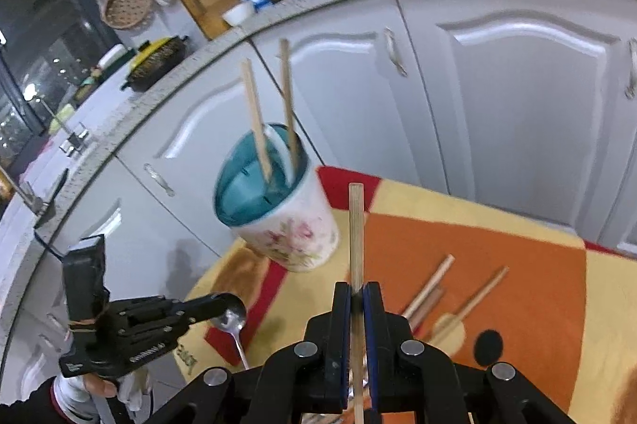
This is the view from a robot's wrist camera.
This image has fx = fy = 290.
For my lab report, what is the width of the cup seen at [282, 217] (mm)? Roughly 110 millimeters.
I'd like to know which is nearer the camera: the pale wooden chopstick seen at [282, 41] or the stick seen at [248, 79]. The pale wooden chopstick.
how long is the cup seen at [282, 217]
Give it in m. Roughly 0.176 meters.
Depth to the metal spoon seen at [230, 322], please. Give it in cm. Roughly 26.6 centimeters.
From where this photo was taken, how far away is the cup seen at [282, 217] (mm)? Roughly 271 millimeters.
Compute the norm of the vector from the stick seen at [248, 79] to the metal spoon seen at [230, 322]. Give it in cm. Roughly 26.3 centimeters.
